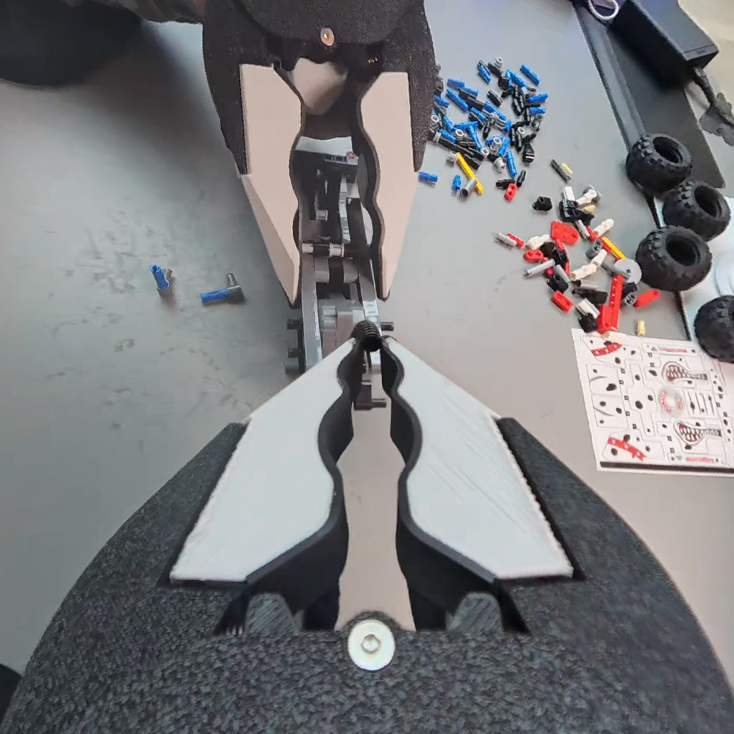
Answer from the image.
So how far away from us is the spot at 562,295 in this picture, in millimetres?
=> around 310mm
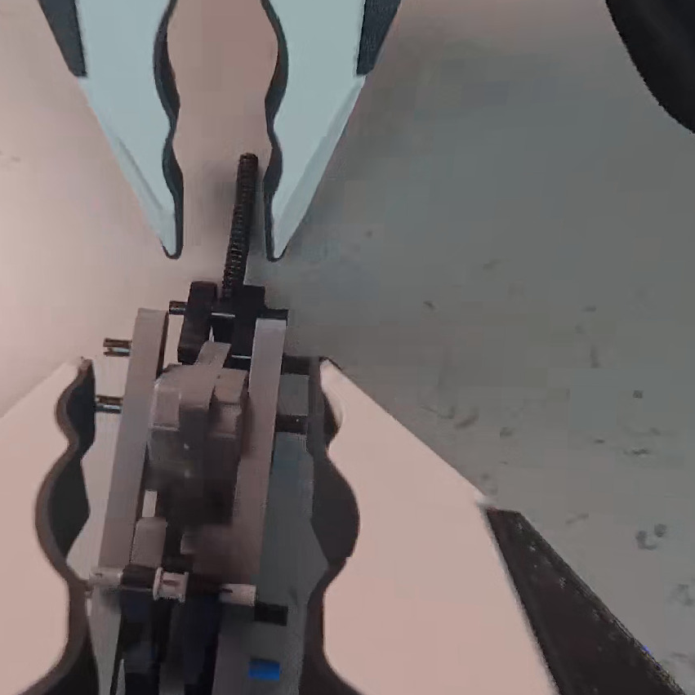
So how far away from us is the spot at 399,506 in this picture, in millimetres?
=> around 96mm
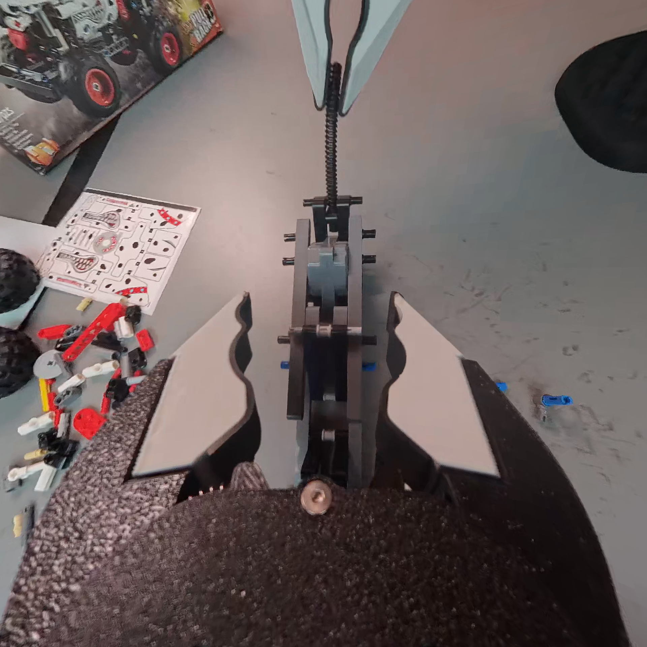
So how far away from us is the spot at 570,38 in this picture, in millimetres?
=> around 249mm
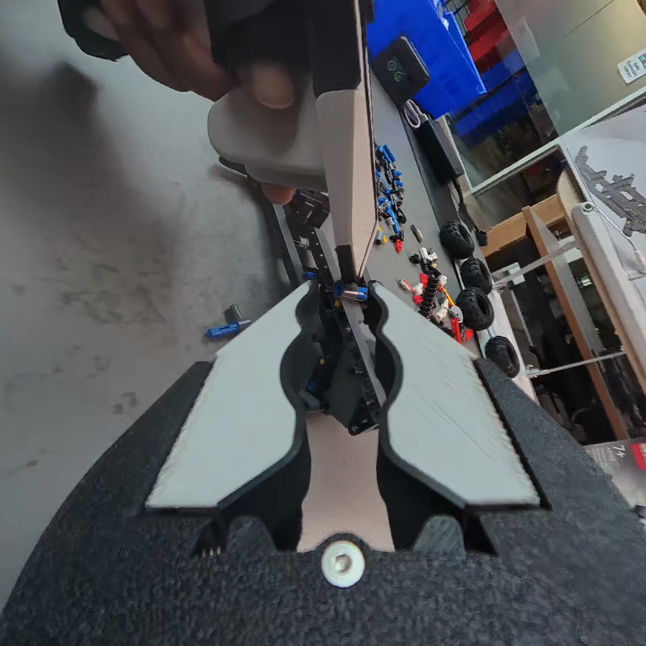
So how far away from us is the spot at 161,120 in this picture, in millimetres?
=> around 220mm
